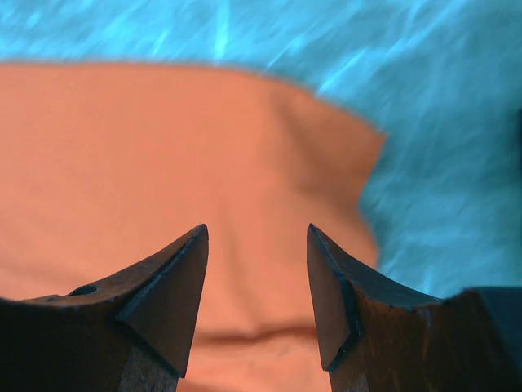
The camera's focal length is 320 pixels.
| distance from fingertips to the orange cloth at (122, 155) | 119 millimetres |
